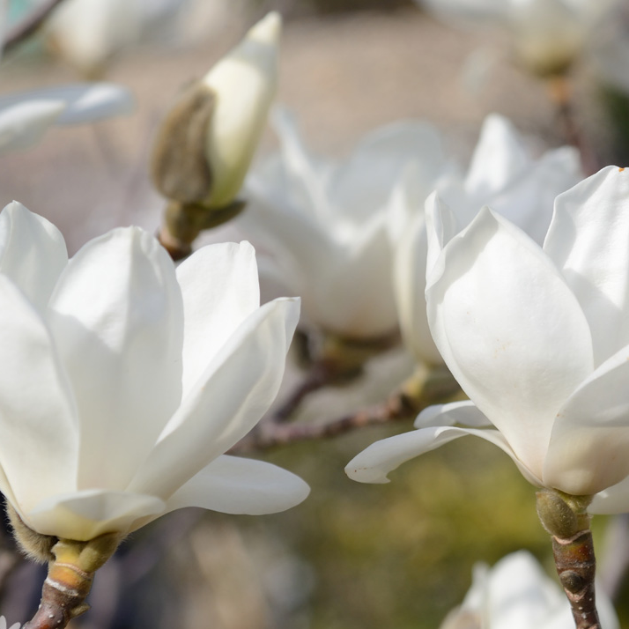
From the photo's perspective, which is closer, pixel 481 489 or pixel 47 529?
pixel 47 529

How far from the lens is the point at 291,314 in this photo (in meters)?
0.31

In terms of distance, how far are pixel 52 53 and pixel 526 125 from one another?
2.12 meters

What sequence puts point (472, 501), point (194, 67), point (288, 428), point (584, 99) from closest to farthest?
point (288, 428)
point (472, 501)
point (584, 99)
point (194, 67)

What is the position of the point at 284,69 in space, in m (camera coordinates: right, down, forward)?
(-0.15, -1.29, 4.82)

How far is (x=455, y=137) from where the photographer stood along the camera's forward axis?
10.8 ft

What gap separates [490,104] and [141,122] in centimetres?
167

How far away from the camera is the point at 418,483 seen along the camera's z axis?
2220mm

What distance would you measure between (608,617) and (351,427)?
0.20 metres

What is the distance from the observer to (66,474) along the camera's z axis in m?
0.32

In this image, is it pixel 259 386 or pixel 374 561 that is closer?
pixel 259 386

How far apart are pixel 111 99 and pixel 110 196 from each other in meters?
2.58

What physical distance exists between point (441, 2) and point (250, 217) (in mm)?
509

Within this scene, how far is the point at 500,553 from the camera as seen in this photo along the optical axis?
2041 mm

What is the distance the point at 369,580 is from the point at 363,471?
1.95 metres

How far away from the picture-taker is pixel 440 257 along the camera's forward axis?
0.33 m

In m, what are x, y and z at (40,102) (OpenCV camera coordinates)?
(-0.15, -0.11, 0.49)

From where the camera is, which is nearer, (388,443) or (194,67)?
(388,443)

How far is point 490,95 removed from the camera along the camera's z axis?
3988 millimetres

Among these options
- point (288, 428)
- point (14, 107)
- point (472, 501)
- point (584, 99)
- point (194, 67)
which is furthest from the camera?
point (194, 67)

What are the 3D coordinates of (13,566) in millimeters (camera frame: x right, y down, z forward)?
(-172, 144, 529)

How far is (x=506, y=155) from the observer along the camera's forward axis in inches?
22.4

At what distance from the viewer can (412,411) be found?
59 cm
